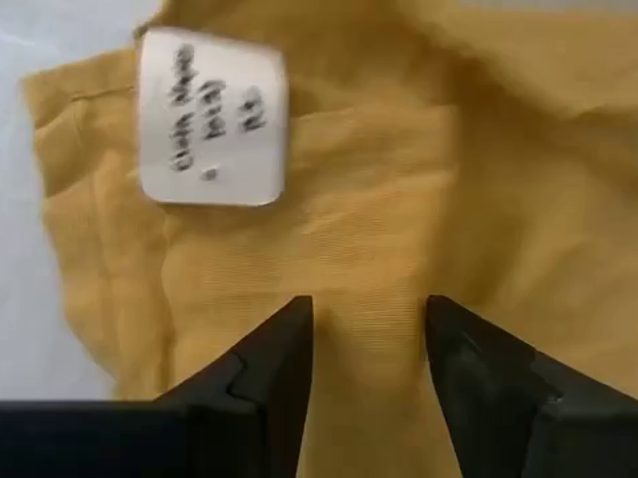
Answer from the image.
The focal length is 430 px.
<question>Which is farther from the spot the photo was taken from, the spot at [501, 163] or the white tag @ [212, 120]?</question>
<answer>The spot at [501, 163], by depth.</answer>
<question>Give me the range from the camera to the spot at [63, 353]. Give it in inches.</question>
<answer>About 5.4 inches from the camera.</answer>
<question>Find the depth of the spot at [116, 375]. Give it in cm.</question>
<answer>The camera is 12.9 centimeters from the spot at [116, 375].</answer>
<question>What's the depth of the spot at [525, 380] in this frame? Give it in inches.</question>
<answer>I'd say 2.5 inches.</answer>
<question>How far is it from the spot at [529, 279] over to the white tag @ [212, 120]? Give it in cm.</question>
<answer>Just about 10.3 centimeters.</answer>
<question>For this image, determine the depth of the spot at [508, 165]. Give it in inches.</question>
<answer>The depth is 5.4 inches.</answer>
